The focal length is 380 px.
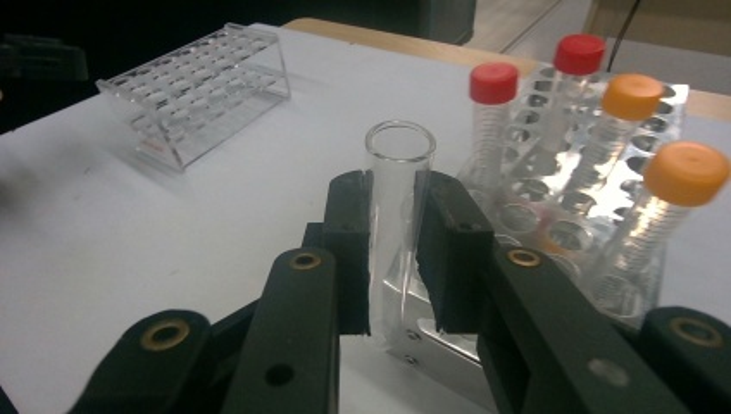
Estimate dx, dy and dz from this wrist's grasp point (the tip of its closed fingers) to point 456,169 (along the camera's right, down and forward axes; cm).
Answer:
(6.9, -3.8, 21.0)

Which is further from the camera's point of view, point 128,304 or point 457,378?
point 128,304

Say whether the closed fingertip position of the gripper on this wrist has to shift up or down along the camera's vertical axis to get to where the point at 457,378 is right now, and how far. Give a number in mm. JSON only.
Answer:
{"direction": "down", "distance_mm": 78}

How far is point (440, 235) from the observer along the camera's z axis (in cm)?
8.2

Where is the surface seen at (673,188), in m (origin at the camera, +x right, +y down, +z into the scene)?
(0.099, -0.006, 0.119)

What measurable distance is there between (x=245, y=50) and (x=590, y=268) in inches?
13.78

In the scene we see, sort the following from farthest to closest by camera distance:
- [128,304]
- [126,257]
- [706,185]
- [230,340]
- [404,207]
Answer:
[126,257], [128,304], [706,185], [404,207], [230,340]

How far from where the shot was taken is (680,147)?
0.122 meters

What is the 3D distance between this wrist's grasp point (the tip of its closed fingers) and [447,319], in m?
0.036

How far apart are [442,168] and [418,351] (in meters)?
0.177

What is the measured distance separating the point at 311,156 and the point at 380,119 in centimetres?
8.6

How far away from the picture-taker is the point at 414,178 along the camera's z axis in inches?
3.26

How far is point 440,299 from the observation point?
3.24 inches

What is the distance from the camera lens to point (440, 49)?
0.546 metres

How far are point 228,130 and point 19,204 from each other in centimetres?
19.0

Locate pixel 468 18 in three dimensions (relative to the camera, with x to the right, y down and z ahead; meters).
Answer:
(0.525, -0.960, 1.898)

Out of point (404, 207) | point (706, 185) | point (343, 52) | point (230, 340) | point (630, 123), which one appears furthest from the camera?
point (343, 52)

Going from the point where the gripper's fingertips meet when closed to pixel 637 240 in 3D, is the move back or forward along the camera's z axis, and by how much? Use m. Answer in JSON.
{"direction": "forward", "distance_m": 0.030}

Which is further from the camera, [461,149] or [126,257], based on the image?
[461,149]

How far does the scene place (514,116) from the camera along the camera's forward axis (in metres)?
0.247

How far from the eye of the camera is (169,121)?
32.1 centimetres

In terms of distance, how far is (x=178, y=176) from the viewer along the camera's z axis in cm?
34.2

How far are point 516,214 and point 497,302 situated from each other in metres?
0.125

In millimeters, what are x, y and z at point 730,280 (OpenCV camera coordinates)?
(228, 46, 233)

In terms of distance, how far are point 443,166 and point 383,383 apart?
18.9 cm

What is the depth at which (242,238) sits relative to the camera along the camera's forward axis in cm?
28.4
